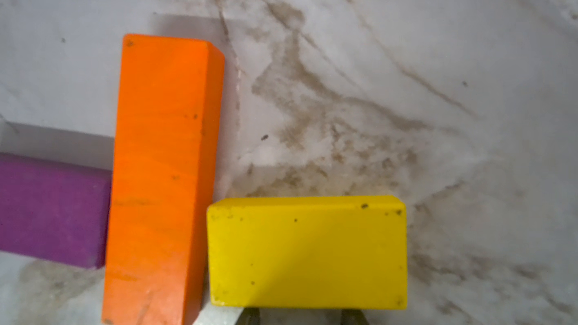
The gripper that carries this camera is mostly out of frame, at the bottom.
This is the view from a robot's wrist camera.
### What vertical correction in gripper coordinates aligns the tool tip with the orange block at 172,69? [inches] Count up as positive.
2.9

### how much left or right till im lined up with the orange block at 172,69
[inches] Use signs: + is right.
-1.6

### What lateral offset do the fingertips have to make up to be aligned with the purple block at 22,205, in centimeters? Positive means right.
-9.3

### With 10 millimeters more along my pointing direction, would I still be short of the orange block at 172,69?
Yes.

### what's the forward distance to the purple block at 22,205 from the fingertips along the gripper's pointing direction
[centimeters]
1.1

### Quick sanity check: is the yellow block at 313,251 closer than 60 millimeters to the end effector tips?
Yes.

